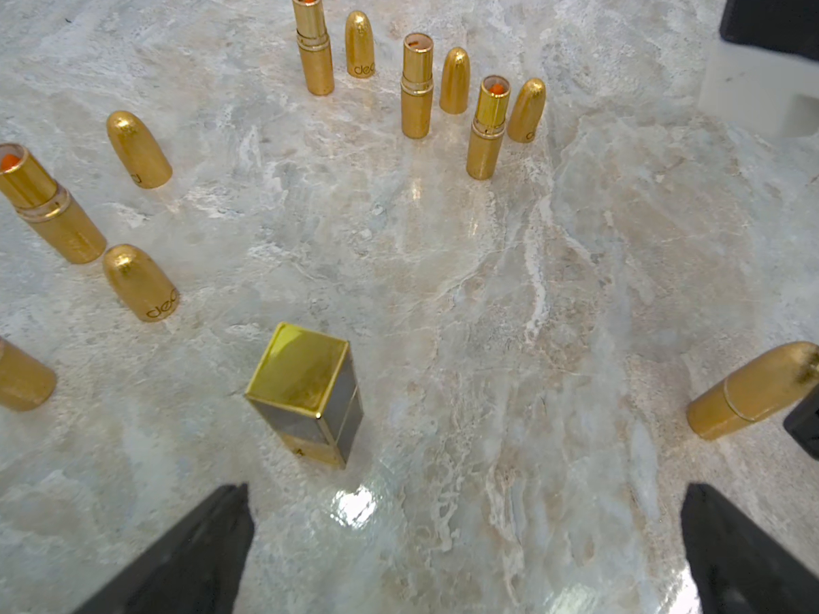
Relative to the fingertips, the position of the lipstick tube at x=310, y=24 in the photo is higher.
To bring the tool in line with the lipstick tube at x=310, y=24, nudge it left.
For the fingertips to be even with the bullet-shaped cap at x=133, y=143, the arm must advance 166 millimeters.
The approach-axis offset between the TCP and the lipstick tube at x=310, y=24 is 232 millimeters.
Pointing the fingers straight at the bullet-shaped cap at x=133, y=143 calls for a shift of 169 millimeters left and 24 millimeters up.
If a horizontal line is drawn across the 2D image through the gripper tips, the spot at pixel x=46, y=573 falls below it.
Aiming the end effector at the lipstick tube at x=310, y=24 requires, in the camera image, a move up.
